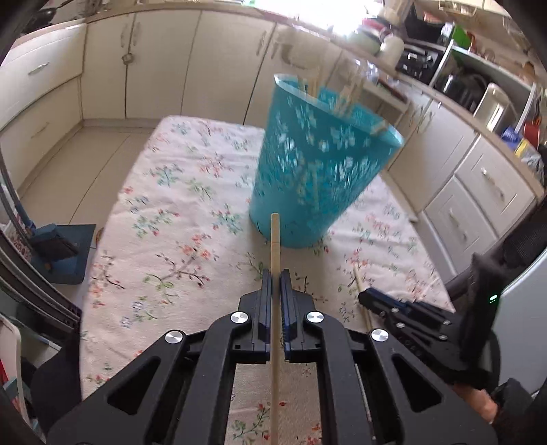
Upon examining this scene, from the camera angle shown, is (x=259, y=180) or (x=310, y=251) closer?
(x=259, y=180)

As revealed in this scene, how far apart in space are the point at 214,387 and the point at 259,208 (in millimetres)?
197

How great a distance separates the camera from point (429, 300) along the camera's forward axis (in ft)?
0.805

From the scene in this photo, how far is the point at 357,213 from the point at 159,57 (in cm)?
115.5

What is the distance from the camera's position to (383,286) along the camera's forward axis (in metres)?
0.243

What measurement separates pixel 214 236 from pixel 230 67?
1.018m

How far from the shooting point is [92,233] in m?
0.549

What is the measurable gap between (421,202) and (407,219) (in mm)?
566

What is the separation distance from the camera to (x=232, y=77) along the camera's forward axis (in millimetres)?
882

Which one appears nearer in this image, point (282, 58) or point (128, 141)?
point (282, 58)

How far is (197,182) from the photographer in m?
0.261

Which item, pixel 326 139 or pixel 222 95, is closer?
pixel 326 139

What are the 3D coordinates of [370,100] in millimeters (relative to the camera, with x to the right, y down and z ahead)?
(580, -716, 991)

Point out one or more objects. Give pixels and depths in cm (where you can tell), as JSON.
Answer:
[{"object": "floral tablecloth", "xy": [163, 212], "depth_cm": 21.5}, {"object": "wooden chopstick", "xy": [275, 240]}, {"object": "teal cut-out basket", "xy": [307, 161], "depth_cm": 15.7}]

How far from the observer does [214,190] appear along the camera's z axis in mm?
262

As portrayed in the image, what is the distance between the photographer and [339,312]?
0.202 m

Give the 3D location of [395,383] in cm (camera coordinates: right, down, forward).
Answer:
(3.4, 4.4, 3.7)

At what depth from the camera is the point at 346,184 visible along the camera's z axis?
16.6 centimetres
